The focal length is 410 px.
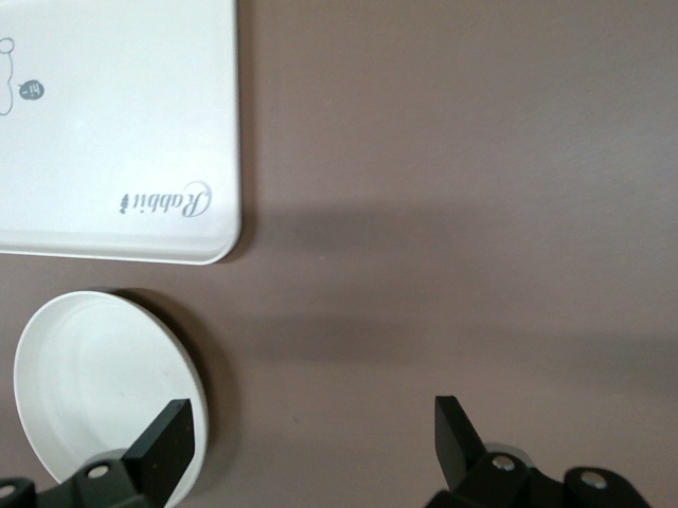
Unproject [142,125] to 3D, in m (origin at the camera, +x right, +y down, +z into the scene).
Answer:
(-0.153, -0.100, 0.312)

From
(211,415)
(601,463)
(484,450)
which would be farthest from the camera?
(211,415)

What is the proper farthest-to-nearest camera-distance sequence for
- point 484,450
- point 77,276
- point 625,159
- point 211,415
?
point 77,276 > point 211,415 > point 625,159 > point 484,450

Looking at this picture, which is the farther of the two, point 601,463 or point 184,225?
point 184,225

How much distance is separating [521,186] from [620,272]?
0.246 ft

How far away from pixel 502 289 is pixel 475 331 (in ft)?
0.108

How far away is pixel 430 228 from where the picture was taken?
26.4 cm

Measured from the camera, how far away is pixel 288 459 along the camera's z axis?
321mm

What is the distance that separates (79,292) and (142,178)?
10.9 centimetres

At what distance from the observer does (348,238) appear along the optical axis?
0.281 m

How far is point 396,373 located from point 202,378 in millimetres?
161

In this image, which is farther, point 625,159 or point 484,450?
point 625,159

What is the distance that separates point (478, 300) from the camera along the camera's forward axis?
26.2 centimetres

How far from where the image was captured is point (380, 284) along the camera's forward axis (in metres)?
0.279

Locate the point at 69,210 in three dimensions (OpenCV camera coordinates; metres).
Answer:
(-0.232, -0.039, 0.346)

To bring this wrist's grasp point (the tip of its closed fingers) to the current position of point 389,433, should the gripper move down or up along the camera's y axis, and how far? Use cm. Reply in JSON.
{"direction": "down", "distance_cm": 6.8}

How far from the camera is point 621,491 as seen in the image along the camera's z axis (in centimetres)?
9.1

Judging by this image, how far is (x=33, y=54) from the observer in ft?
1.091

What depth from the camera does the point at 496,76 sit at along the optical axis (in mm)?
240

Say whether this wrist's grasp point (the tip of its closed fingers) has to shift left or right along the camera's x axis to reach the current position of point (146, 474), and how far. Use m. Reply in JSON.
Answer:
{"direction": "left", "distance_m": 0.044}

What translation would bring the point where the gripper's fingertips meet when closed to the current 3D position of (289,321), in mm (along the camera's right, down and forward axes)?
(-28, -11, 139)

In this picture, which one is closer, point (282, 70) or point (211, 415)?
point (282, 70)

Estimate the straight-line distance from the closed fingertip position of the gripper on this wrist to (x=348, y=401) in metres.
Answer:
0.143

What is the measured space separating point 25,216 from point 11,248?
1.32 inches

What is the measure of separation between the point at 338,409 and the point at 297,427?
0.039 meters

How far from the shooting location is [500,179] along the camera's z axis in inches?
9.76

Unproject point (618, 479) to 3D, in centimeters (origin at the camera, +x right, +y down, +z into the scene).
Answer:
(6.4, 5.2, 9.4)
